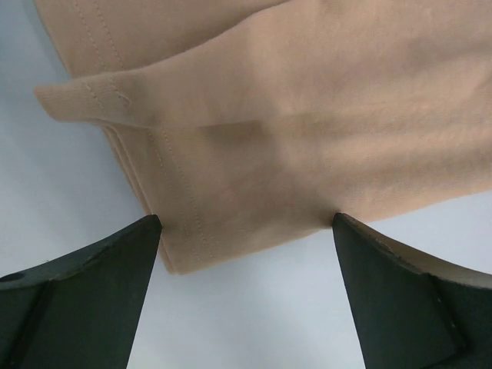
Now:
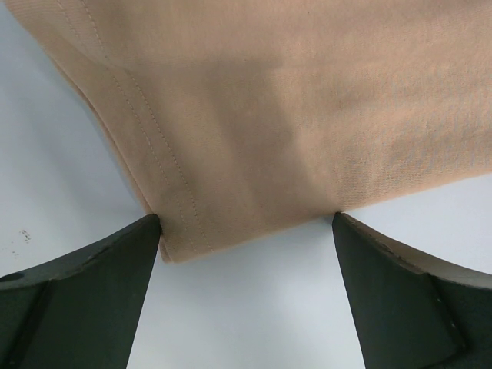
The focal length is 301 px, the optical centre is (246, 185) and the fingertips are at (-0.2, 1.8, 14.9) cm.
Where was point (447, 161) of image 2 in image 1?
[431, 185]
